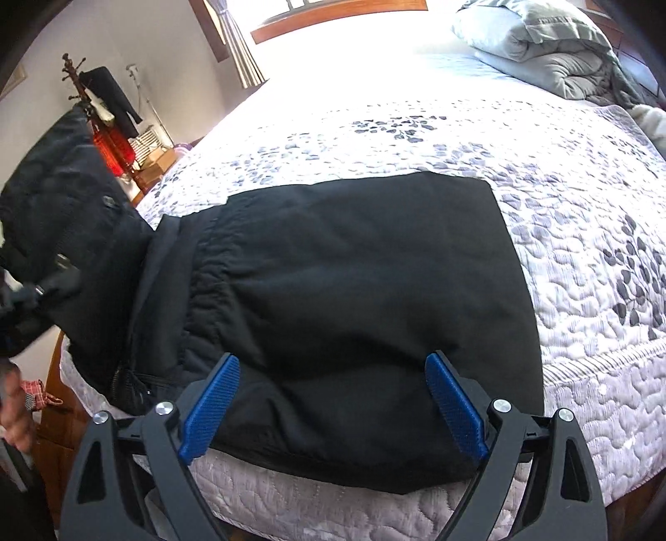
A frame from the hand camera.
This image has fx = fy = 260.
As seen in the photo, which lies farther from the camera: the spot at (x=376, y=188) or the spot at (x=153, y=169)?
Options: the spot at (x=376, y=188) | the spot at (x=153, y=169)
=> the spot at (x=153, y=169)
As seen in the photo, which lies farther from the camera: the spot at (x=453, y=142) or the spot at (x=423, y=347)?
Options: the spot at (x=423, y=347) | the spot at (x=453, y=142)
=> the spot at (x=453, y=142)
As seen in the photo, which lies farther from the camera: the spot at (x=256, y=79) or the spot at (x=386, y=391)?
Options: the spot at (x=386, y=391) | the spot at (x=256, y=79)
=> the spot at (x=256, y=79)
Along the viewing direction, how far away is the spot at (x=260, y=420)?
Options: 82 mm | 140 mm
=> 140 mm
